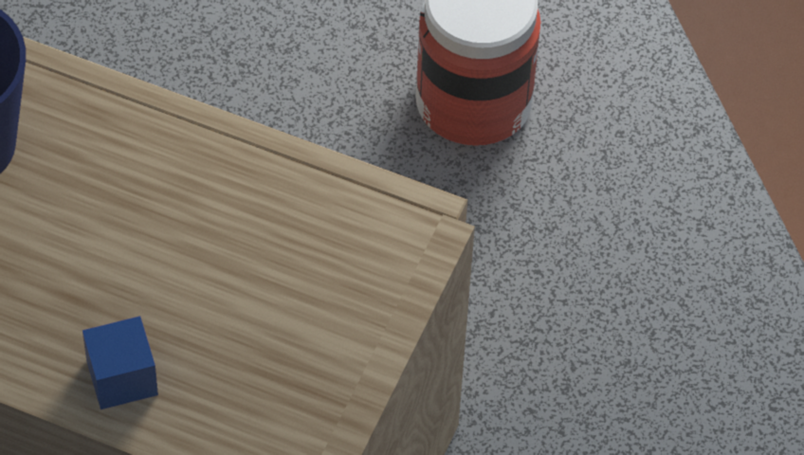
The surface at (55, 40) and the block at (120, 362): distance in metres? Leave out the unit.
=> 0.45
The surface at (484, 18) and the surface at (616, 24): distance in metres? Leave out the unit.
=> 0.16
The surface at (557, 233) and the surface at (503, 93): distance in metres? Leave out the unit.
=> 0.09
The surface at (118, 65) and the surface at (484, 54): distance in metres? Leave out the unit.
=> 0.25
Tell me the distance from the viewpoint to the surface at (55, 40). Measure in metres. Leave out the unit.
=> 1.77
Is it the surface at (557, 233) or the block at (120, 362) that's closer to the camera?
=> block at (120, 362)
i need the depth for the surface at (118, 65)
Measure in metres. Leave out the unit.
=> 1.76
